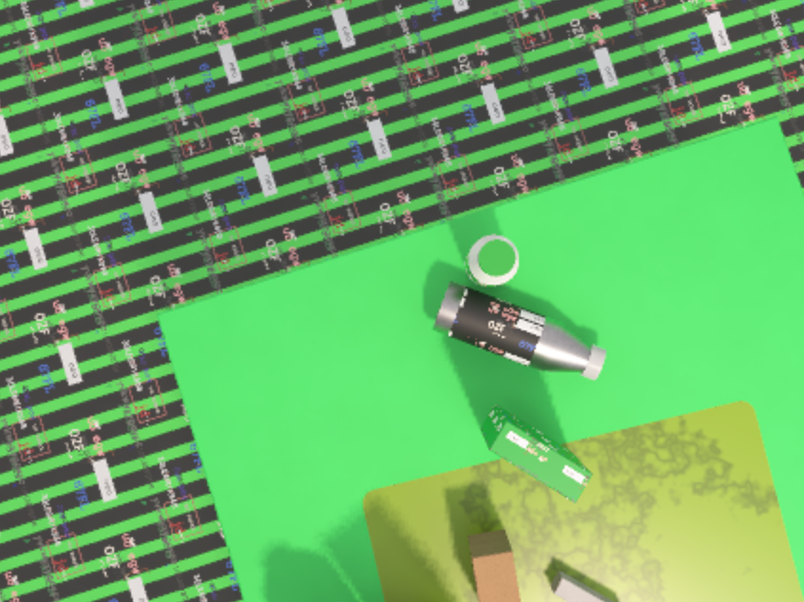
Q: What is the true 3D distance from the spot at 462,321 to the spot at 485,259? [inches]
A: 4.0
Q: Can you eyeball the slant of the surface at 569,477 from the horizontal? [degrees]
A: 1
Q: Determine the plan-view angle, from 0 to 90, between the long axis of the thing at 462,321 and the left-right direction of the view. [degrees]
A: 21
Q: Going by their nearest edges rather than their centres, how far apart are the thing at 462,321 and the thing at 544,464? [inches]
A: 1.7
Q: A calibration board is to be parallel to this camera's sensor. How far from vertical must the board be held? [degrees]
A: 89
